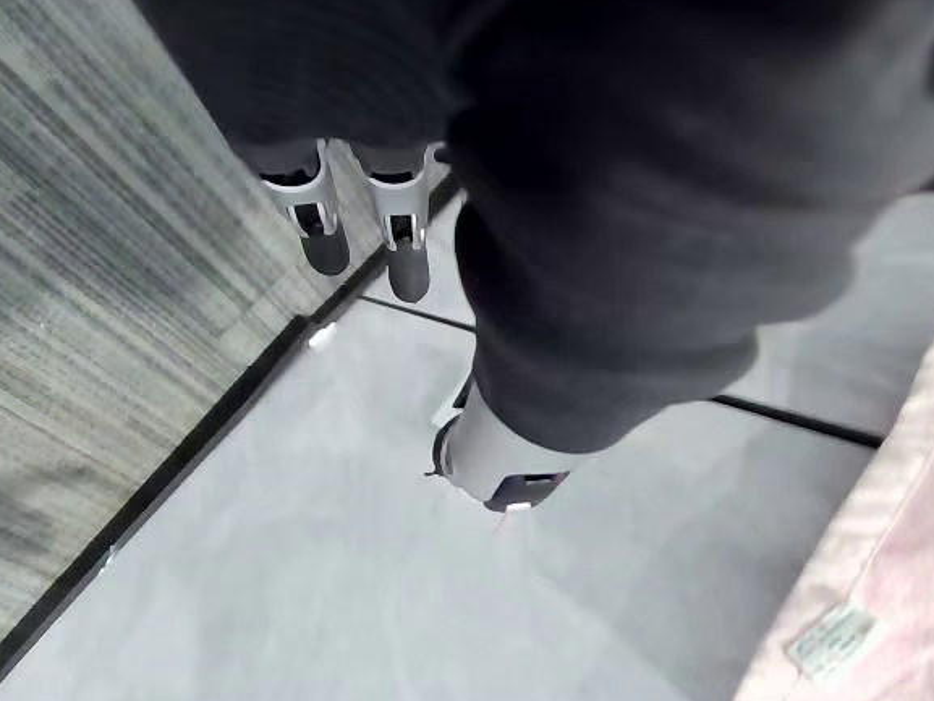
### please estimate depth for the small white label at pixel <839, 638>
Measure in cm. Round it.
22 cm

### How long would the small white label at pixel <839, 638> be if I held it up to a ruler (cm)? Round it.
4 cm

